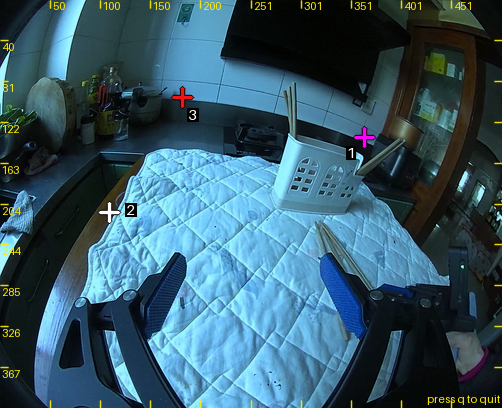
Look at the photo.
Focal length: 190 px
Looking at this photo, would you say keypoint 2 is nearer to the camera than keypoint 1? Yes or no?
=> yes
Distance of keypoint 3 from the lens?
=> Somewhere near 89 cm.
